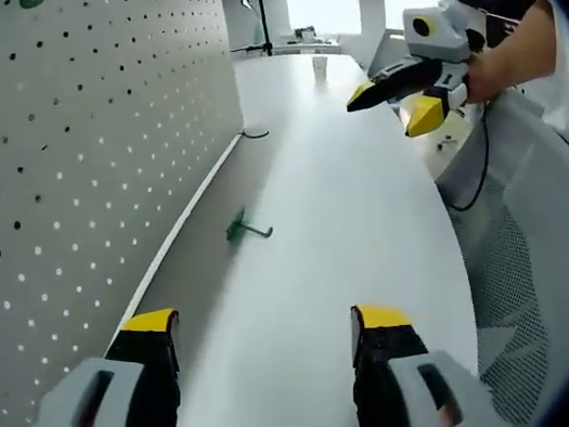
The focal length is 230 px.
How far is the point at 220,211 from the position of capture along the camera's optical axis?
0.959 feet

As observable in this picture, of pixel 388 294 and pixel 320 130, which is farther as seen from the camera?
pixel 320 130

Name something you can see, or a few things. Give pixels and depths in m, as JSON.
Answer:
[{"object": "white table", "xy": [347, 221], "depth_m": 0.265}]

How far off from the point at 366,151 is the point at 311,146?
99 mm

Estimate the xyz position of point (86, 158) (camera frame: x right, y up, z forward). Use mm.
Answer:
(-156, 42, 128)

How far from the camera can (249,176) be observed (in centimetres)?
34.5

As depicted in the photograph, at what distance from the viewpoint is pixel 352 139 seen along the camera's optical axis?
408mm

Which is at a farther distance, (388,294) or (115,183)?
(388,294)

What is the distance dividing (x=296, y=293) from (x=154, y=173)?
192mm

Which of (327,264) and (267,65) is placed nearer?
(327,264)

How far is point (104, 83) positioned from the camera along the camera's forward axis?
0.413 feet

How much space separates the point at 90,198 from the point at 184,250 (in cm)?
13.1

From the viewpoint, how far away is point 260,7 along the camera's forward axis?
1396mm

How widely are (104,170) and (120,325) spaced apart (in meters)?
0.155

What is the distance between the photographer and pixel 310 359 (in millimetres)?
161

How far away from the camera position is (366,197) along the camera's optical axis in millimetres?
292

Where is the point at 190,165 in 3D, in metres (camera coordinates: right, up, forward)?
(-0.127, 0.065, 0.287)

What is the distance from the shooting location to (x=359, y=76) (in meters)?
0.832
